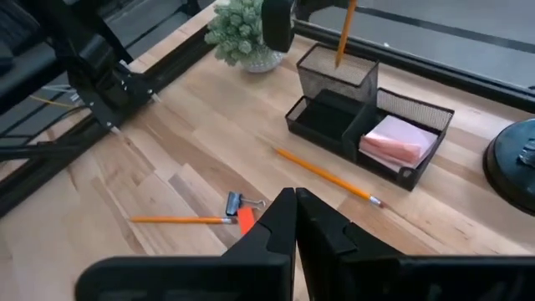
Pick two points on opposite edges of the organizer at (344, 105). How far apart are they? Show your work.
True span ≈ 21.2 cm
Edge pixels: (300, 80), (437, 148)
Apparent span = √((437 - 300)² + (148 - 80)²) = 153 px
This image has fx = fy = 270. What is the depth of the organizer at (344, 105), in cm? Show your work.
Depth = focal length × true span / apparent span = 270 × 21.2 / 153 = 37.4 cm
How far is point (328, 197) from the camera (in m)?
0.371
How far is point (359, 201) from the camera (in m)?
0.357
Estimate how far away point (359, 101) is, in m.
0.373
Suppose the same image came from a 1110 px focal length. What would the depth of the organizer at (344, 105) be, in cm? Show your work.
Depth = focal length × true span / apparent span = 1110 × 21.2 / 153 = 153.8 cm
